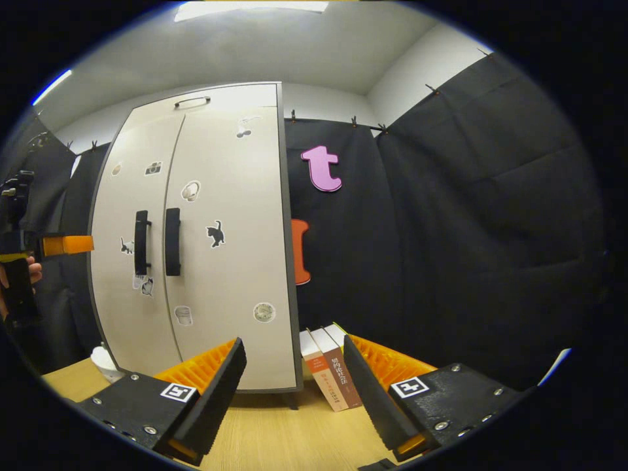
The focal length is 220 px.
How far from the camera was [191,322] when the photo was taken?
13.67 inches

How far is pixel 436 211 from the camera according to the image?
31.19 inches

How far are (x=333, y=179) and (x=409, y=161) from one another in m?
0.411

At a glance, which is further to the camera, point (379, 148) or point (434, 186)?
point (379, 148)

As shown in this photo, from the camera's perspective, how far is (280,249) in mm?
416

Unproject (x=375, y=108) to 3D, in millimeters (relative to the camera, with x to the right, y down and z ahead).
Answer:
(621, -1345, 1548)

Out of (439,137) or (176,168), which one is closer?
(176,168)

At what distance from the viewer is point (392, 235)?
0.971m

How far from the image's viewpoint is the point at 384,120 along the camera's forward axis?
4.869 ft

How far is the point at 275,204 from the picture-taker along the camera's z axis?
427mm

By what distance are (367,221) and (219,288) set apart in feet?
2.515

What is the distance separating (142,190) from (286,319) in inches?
18.82

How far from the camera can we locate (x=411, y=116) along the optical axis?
0.832 m

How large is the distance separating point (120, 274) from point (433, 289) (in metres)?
1.091

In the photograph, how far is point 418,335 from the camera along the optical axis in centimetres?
79.9

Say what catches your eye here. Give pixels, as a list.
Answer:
- wooden table [276,438]

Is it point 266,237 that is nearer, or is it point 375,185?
point 266,237

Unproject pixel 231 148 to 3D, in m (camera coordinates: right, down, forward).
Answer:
(-0.187, -0.235, 0.420)
